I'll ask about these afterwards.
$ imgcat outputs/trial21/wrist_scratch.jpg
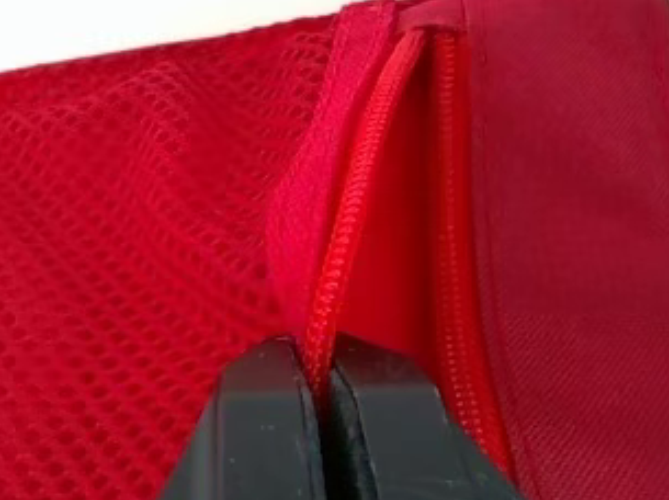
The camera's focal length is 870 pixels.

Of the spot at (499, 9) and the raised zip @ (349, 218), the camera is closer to the raised zip @ (349, 218).
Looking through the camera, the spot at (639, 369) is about 0.111 meters away.
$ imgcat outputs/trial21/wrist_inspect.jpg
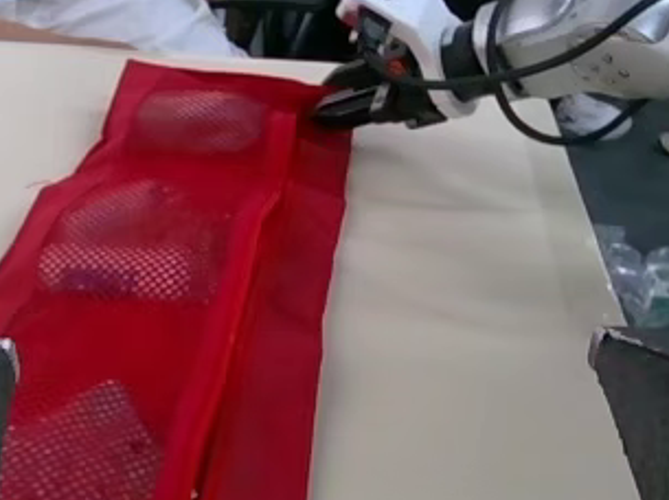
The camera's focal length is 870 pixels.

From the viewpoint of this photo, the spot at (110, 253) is 0.415 meters away.
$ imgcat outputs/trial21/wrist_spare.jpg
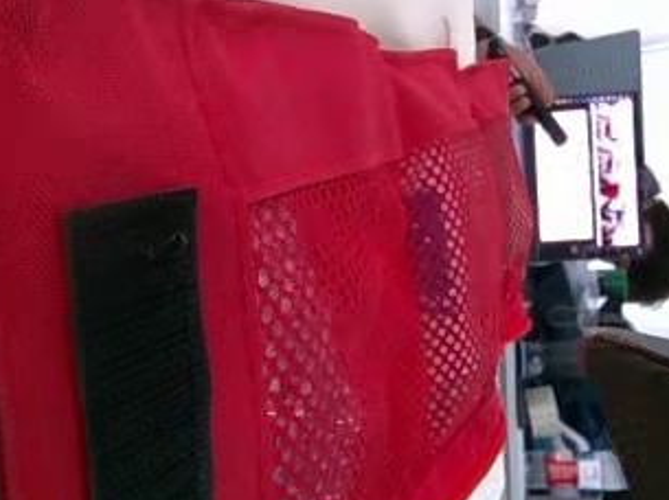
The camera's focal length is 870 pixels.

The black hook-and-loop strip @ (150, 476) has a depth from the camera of 0.095 meters.
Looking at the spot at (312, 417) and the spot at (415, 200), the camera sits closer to the spot at (312, 417).
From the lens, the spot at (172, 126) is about 0.110 meters away.
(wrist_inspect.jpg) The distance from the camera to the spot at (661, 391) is 0.094 meters.
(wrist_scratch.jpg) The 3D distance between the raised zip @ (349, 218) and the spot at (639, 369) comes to 0.041 meters.
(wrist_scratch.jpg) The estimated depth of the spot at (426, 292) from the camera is 0.113 meters.
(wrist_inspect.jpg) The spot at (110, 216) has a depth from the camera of 0.445 meters.
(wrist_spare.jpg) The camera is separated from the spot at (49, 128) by 0.088 meters.
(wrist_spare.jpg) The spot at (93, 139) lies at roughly 0.094 meters from the camera.
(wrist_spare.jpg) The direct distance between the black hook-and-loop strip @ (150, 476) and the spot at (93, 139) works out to 0.039 meters.
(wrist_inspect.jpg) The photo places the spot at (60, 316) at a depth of 0.382 meters.
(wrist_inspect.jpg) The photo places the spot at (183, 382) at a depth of 0.351 meters.
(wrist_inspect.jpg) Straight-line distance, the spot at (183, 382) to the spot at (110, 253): 0.096 meters.
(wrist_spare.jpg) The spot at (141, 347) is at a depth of 0.094 meters.
